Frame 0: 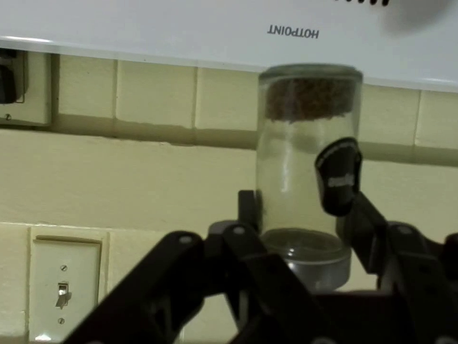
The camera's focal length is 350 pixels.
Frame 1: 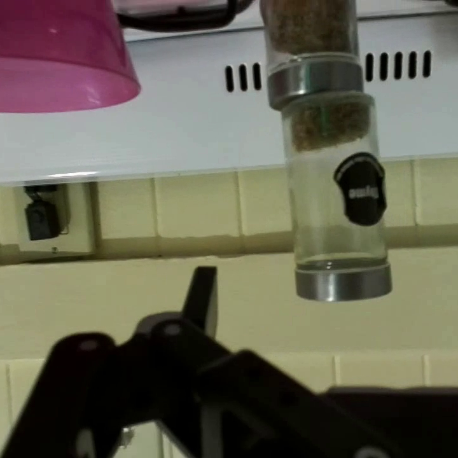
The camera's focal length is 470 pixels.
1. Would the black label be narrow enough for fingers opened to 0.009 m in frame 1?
no
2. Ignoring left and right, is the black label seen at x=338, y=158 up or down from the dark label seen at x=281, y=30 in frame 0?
down
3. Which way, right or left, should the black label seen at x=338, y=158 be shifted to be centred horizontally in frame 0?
left
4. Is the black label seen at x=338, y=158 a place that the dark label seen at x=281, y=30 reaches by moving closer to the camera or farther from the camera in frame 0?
closer
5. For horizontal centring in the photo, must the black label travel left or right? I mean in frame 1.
left
